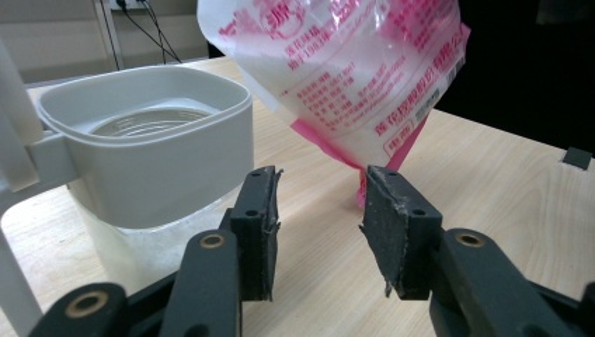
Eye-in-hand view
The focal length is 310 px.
**Question:** In this picture, how far from the camera is the spot at pixel (351, 117)?
a. 24.6 inches
b. 16.2 inches
c. 10.6 inches
d. 7.0 inches
**Answer:** d

**Question:** For the spot at pixel (146, 79) and the spot at pixel (54, 228), whose distance to the camera is larger?
a. the spot at pixel (146, 79)
b. the spot at pixel (54, 228)
**Answer:** b

**Question:** Depth-wise, the spot at pixel (181, 141) or the spot at pixel (351, 79): which comes first?
a. the spot at pixel (351, 79)
b. the spot at pixel (181, 141)
**Answer:** b

**Question:** What distance separates the spot at pixel (395, 312) from the camera?
a. 9.2 inches
b. 6.5 inches
c. 13.0 inches
d. 4.6 inches
**Answer:** b

**Question:** depth of the spot at pixel (348, 301)
a. 3.9 inches
b. 2.3 inches
c. 6.7 inches
d. 11.4 inches
**Answer:** c

**Question:** I'm wondering how far the spot at pixel (54, 228) is from the spot at pixel (351, 79).
a. 8.3 inches
b. 5.4 inches
**Answer:** a

